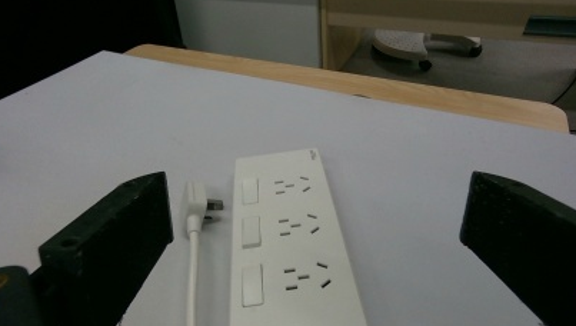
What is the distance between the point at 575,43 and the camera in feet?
3.69

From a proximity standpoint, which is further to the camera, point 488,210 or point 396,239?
point 396,239

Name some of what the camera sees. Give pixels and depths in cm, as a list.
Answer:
- strip [292, 240]: 23.6 cm
- plug [197, 198]: 26.6 cm

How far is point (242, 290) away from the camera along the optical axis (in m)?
0.21

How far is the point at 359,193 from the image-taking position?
298mm

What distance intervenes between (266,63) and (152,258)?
0.53 metres

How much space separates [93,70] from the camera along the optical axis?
576 millimetres

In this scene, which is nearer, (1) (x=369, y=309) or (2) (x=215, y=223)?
(1) (x=369, y=309)

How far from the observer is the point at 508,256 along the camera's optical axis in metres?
0.08

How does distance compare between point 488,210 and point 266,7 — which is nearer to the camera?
point 488,210

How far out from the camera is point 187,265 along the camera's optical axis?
10.08 inches

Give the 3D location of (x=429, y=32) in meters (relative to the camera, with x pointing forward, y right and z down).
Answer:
(1.291, 0.591, -0.547)

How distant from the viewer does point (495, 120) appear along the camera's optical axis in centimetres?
36.0

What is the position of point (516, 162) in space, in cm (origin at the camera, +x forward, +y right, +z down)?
(30.9, 22.8, -0.1)

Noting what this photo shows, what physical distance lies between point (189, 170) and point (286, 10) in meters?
1.34

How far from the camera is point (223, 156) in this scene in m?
0.36

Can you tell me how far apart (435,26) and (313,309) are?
4.553ft

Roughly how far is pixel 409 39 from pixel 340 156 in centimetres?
172.1
